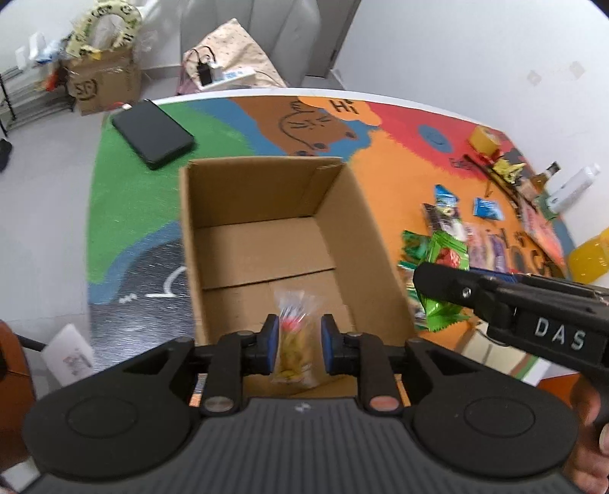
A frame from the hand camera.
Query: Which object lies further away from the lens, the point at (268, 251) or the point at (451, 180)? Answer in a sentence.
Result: Of the point at (268, 251) and the point at (451, 180), the more remote from the camera is the point at (451, 180).
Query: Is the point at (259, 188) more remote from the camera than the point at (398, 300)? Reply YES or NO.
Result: YES.
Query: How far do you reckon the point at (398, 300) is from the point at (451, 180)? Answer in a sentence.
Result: The 3D distance between the point at (398, 300) and the point at (451, 180) comes to 15.2 inches.
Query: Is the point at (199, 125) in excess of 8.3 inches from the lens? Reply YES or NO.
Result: YES.
